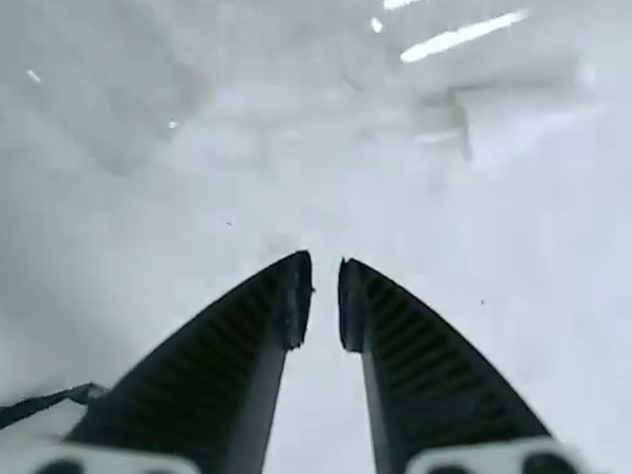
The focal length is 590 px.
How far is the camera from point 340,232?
227mm

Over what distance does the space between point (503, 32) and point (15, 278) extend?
0.685 ft

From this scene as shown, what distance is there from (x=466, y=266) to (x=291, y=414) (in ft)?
0.347

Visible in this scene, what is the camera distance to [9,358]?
0.874ft

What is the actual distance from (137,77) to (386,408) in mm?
156

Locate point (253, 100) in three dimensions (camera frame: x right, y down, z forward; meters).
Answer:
(-0.022, -0.047, 0.206)

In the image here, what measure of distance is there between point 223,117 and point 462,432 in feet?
0.501

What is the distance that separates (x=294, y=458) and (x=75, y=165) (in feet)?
0.535

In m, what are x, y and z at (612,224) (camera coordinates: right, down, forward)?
(0.111, -0.005, 0.216)

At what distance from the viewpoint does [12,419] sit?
273mm

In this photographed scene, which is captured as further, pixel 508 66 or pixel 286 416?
pixel 286 416

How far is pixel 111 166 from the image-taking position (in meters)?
0.222

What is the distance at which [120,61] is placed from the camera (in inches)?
7.99

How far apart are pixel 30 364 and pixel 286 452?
11.9 cm

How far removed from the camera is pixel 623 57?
0.634 feet

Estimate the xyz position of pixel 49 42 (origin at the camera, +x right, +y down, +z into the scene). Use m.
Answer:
(-0.088, -0.064, 0.200)

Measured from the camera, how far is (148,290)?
0.245m

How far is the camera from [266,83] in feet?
0.666

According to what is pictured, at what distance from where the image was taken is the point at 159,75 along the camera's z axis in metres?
0.205
